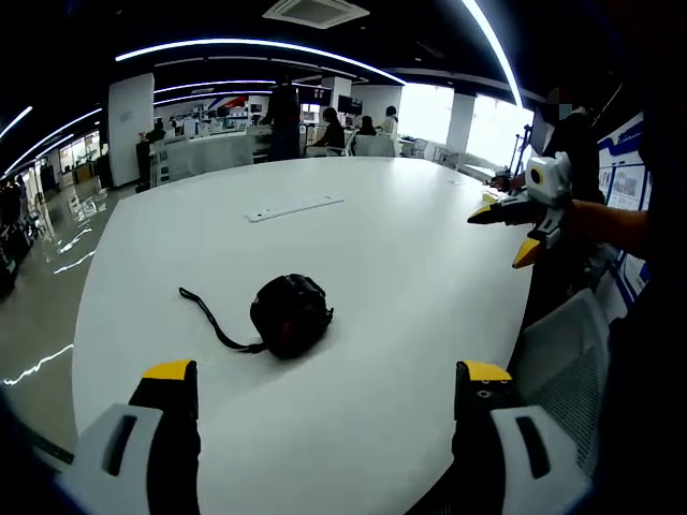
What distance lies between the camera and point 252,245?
432 mm

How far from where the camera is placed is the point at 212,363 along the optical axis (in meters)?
0.224

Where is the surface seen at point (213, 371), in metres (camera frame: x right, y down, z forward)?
(-0.144, 0.129, 0.215)

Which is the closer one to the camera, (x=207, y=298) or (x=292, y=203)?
(x=207, y=298)

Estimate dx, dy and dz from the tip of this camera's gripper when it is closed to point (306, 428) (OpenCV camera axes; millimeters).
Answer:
(-33, 110, 67)

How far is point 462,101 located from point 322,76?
4.137m

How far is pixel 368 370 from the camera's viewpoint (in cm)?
24.7

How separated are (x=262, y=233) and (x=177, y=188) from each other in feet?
1.872

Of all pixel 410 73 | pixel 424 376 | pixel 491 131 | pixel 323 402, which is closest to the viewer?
pixel 323 402

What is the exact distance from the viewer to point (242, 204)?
59.4cm

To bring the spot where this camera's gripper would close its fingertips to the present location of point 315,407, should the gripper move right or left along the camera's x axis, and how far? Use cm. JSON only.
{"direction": "left", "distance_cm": 2.5}

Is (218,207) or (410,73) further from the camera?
(410,73)

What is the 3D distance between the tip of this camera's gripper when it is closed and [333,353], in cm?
15.7

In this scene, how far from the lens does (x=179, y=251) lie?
38.8 centimetres

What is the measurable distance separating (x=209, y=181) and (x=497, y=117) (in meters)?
6.297

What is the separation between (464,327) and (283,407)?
0.286 meters

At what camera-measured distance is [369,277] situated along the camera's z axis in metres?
0.389

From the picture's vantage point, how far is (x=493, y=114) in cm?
370.5

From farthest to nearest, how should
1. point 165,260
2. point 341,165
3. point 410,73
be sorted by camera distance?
point 410,73 → point 341,165 → point 165,260

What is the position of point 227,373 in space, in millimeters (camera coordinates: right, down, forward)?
(-126, 130, 218)

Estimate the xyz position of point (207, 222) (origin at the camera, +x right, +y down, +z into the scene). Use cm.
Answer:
(-31.6, -9.7, 49.1)

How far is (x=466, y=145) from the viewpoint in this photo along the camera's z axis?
15.056 ft

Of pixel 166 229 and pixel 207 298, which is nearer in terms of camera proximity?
pixel 207 298

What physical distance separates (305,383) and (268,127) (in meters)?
3.510

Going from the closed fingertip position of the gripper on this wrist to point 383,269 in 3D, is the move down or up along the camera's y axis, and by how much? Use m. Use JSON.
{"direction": "up", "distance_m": 0.044}

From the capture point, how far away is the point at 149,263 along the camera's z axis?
13.58 inches

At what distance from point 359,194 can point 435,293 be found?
18.89 inches
